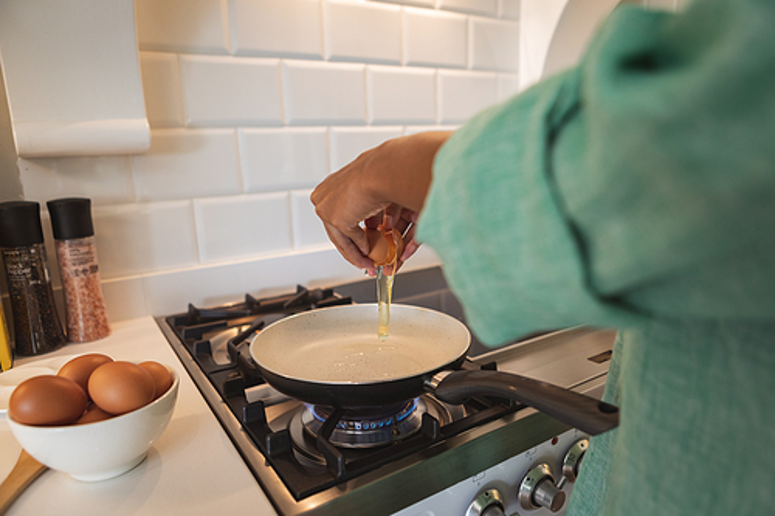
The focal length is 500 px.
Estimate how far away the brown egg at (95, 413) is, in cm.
46.7
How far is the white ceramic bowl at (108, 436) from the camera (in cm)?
45.8
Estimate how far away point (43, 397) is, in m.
0.452
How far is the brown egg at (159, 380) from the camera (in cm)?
52.4
